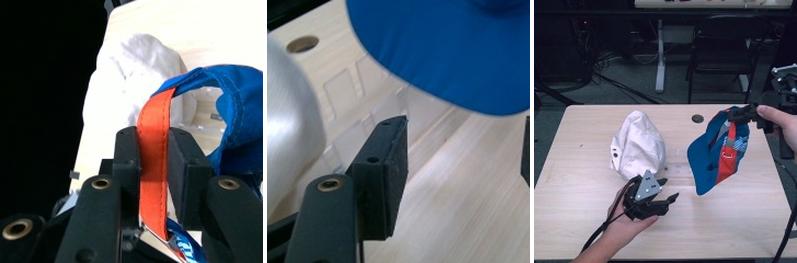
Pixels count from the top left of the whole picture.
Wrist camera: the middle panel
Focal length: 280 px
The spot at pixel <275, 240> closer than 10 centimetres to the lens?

Yes

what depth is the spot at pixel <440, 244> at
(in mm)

213 millimetres or so.

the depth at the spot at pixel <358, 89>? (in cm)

The spot at pixel <358, 89> sits about 29.5 centimetres away.

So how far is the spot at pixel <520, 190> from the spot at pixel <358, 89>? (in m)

~0.186 metres

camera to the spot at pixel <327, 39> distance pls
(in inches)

18.0 inches, roughly.

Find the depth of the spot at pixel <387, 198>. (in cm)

The depth is 8.1 centimetres.

